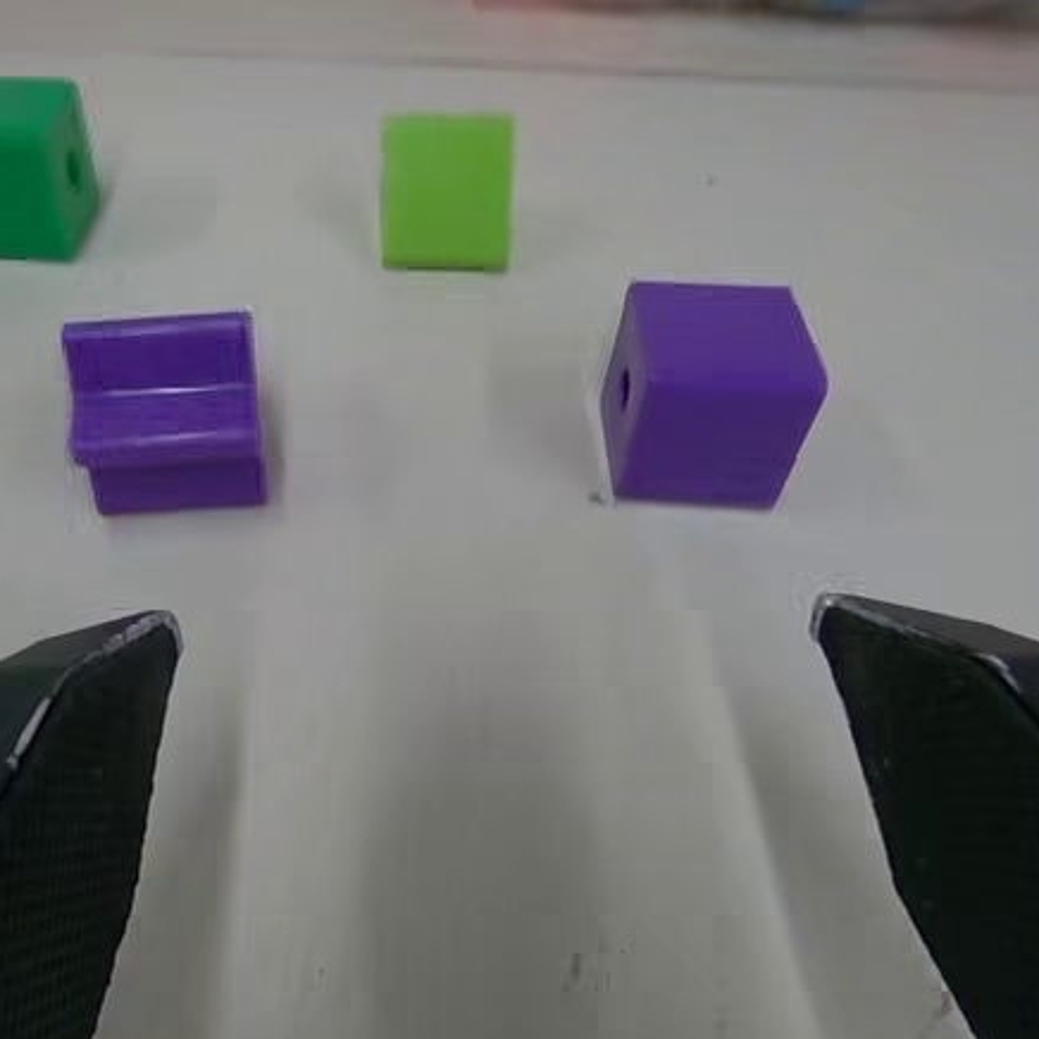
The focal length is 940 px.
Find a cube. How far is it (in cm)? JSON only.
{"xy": [711, 387], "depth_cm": 14.5}
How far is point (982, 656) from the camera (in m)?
0.076
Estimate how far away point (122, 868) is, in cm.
8.6
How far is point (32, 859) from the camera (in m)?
0.066
